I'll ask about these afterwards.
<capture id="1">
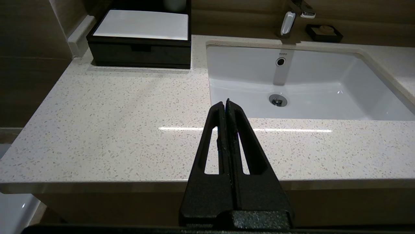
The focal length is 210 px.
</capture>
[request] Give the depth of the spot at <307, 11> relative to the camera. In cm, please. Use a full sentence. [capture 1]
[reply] Relative to the camera, the spot at <307, 11> sits at a depth of 51.5cm.
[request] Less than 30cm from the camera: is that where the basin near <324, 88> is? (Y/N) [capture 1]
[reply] N.
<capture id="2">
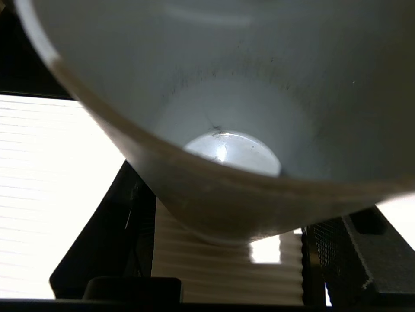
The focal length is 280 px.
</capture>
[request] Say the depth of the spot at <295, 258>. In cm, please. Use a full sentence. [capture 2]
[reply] Along the camera's viewing axis, the spot at <295, 258> is 12.6cm out.
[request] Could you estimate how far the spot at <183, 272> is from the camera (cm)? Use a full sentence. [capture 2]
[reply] In camera coordinates, the spot at <183, 272> has a depth of 12.3cm.
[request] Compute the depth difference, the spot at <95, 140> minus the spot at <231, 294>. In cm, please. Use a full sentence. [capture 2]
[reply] The spot at <95, 140> is more remote from the camera than the spot at <231, 294> by 3.1cm.
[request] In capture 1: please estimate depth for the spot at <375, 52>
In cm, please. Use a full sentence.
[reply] The estimated depth of the spot at <375, 52> from the camera is 63.3cm.
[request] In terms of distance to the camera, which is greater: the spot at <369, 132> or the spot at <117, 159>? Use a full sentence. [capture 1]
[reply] In terms of distance to the camera, between the spot at <369, 132> and the spot at <117, 159> the larger belongs to the spot at <369, 132>.
